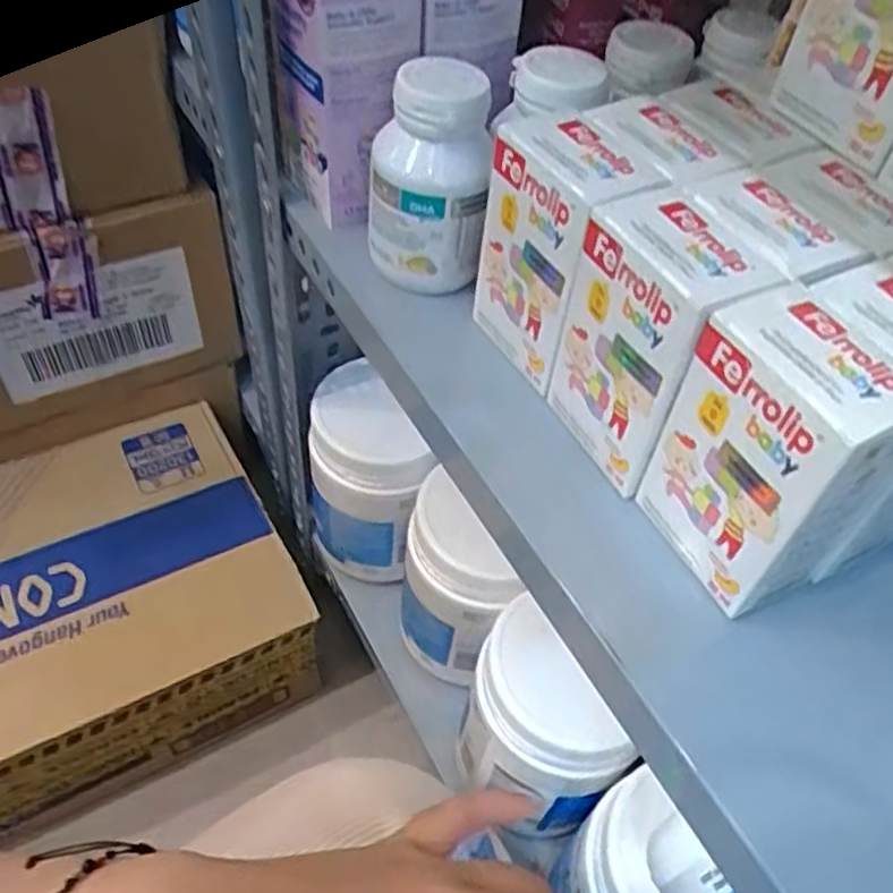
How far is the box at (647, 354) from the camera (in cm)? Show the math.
Edges: (713, 217), (567, 428)
Actual size ≈ 9.1 cm
Apparent size = sqrt((713 - 567)^2 + (428 - 217)^2) = 257 px
Focal length ≈ 790 px
Depth = focal length * actual size / apparent size = 790 * 9.1 / 257 = 28.0 cm
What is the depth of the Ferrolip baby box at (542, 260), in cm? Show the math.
Edges: (613, 131), (491, 340)
Actual size ≈ 9.7 cm
Apparent size = sqrt((613 - 491)^2 + (340 - 131)^2) = 242 px
Depth = focal length * actual size / apparent size = 790 * 9.7 / 242 = 31.7 cm
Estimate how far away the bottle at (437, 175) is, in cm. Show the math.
Edges: (434, 57), (425, 294)
Actual size ≈ 10.3 cm
Apparent size = sqrt((434 - 425)^2 + (294 - 57)^2) = 237 px
Depth = focal length * actual size / apparent size = 790 * 10.3 / 237 = 34.3 cm
